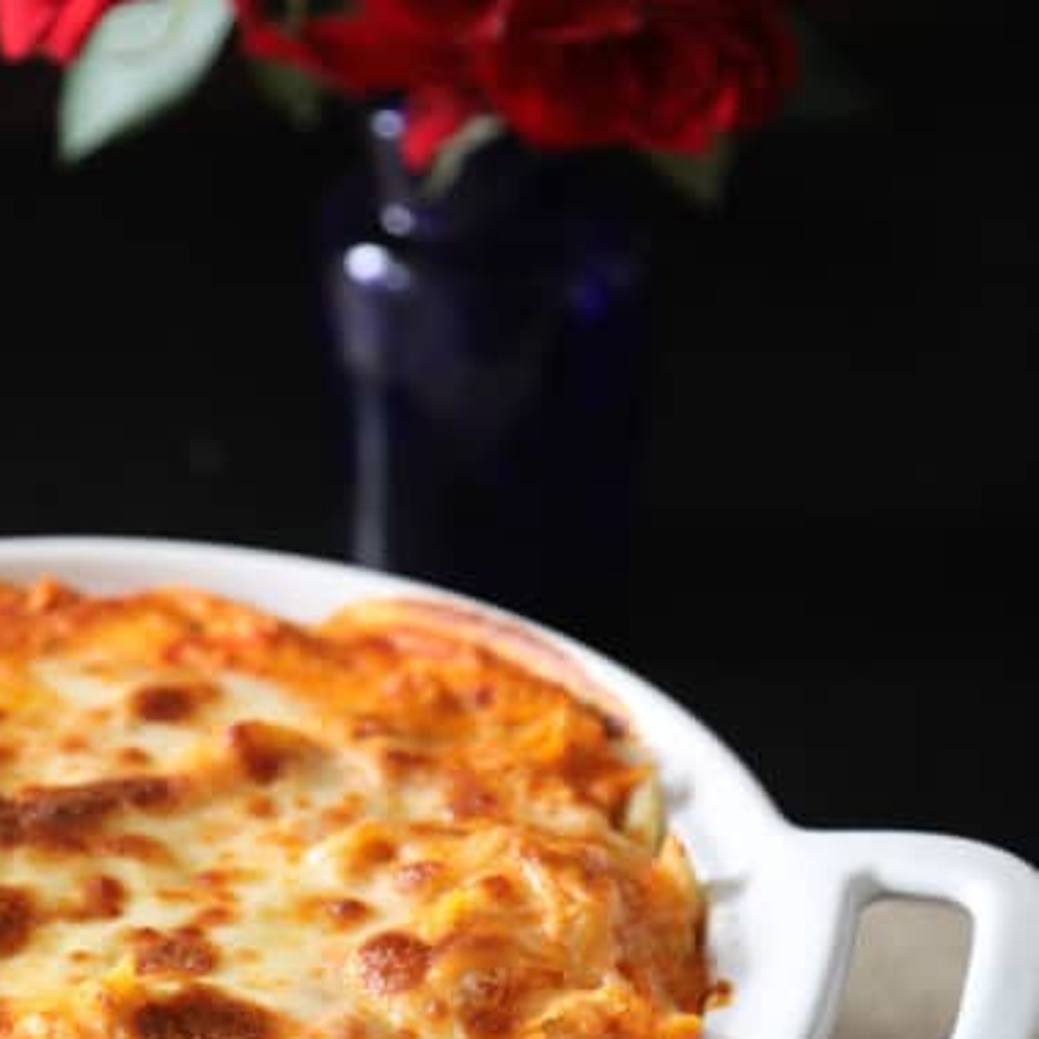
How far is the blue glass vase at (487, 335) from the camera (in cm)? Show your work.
Endpoints: (506, 139), (510, 604)
Actual span ≈ 10.8 cm
Span in pixels = √((510 − 506)² + (604 − 139)²) = 465 px
Focal length ≈ 5000 px
Distance from the camera = focal length × actual span / span in pixels = 5000 × 10.8 / 465 = 116.1 cm
